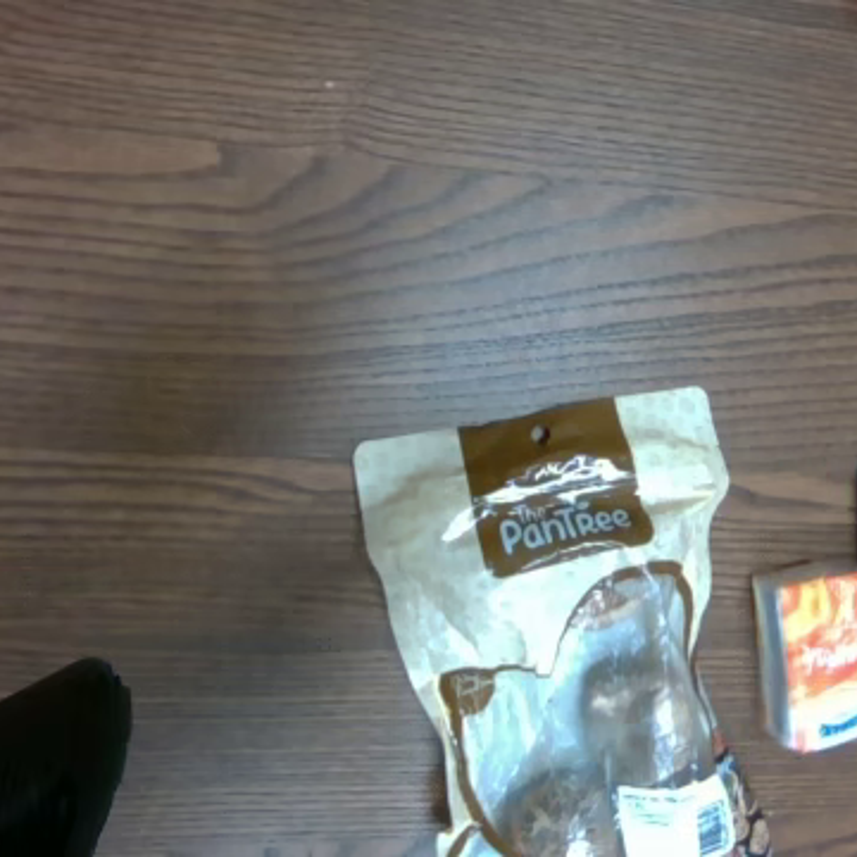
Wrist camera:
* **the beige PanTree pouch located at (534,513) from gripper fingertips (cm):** 21
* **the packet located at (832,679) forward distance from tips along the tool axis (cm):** 18
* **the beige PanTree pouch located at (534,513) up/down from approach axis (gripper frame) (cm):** down 9
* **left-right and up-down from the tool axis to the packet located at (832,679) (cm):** right 13, down 17
